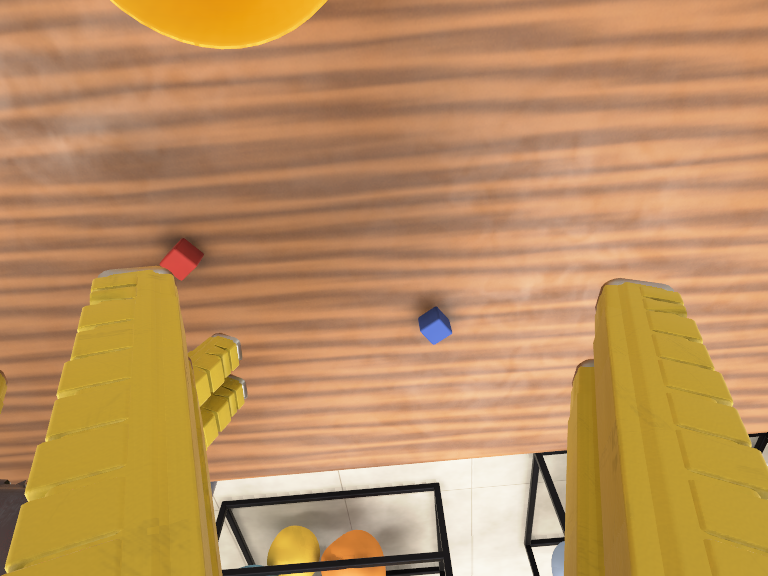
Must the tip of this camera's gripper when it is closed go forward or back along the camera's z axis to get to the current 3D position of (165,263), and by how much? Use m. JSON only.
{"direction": "forward", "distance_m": 0.224}

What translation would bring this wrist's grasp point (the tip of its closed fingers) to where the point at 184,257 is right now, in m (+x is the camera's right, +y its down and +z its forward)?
(-0.160, -0.038, 0.222)

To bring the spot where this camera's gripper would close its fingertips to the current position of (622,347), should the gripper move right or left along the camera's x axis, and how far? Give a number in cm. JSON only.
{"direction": "right", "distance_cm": 5.3}

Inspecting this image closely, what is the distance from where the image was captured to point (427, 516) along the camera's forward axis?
1899 millimetres

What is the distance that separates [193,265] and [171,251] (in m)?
0.02

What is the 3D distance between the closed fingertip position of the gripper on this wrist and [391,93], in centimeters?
23.9

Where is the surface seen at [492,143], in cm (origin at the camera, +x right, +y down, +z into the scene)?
(8.2, -10.9, 35.0)

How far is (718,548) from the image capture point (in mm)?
63

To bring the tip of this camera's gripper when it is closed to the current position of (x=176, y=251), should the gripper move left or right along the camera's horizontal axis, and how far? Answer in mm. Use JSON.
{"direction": "left", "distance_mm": 165}

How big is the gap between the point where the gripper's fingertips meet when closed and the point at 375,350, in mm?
308

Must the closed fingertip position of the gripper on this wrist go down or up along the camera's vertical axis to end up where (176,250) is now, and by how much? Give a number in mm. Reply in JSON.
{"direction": "up", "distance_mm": 43}

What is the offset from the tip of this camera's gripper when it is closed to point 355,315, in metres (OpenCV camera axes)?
(-0.028, 0.012, 0.282)

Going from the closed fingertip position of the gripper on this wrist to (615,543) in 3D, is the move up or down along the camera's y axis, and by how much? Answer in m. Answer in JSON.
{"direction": "down", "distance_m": 0.025}

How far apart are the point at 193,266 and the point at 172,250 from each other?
20mm

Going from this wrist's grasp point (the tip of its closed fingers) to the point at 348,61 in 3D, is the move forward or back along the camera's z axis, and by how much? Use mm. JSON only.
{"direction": "forward", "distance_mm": 172}

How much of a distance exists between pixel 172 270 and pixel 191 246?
0.081 feet

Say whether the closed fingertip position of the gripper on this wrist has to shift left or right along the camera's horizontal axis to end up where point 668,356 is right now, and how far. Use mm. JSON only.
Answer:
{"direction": "right", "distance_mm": 61}

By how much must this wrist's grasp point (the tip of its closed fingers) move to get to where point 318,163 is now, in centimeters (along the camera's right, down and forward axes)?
(-5.2, -10.9, 20.8)

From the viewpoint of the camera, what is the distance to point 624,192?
374 mm

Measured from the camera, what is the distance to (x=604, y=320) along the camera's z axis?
119 millimetres
